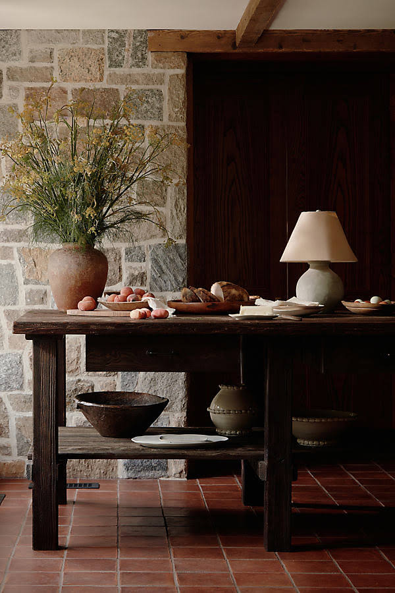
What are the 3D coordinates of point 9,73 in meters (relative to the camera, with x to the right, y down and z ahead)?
(-1.04, -1.24, 4.11)

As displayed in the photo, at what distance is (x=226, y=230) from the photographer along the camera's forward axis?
455cm

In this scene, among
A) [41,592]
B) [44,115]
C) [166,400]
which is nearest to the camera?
[41,592]

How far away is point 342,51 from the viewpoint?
4.18m

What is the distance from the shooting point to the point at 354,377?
462 cm

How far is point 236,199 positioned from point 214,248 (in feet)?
1.09

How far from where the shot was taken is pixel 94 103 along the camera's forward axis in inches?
162

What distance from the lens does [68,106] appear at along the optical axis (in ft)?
12.9

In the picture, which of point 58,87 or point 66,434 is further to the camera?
point 58,87

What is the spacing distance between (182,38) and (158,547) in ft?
8.85

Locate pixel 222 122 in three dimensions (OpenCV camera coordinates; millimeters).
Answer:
(155, -1059, 4516)

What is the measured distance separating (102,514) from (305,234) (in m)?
1.58

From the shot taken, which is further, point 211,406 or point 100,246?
point 100,246

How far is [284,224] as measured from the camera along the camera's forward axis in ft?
15.0

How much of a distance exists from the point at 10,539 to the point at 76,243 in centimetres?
131

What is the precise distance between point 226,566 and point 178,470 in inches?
54.8

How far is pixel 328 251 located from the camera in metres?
3.25

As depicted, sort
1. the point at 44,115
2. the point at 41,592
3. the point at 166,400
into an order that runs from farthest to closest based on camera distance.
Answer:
the point at 44,115, the point at 166,400, the point at 41,592

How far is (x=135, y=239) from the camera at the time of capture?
415 cm

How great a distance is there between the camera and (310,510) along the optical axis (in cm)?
348

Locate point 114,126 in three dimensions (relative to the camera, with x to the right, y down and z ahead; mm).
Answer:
(-421, -867, 3770)

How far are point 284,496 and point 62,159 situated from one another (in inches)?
71.0
